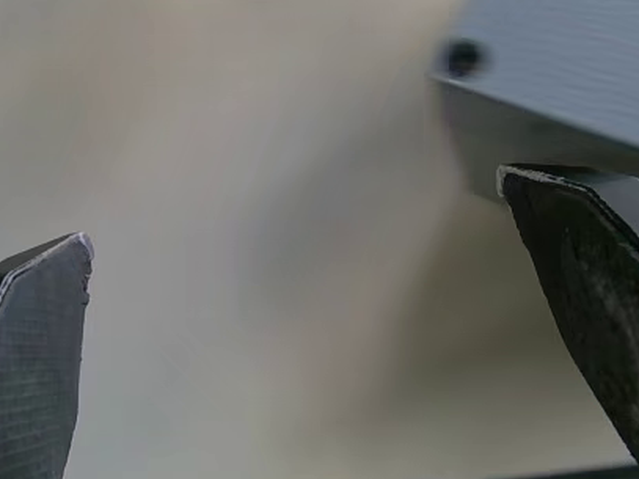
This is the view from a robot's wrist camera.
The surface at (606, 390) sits 8 centimetres from the camera.
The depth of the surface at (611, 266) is 8 centimetres.
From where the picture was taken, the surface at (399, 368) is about 14 centimetres away.
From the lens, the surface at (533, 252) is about 11 centimetres away.
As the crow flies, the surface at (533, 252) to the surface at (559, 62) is 3 centimetres.
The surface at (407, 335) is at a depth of 14 centimetres.
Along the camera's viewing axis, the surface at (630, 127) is 9 centimetres out.
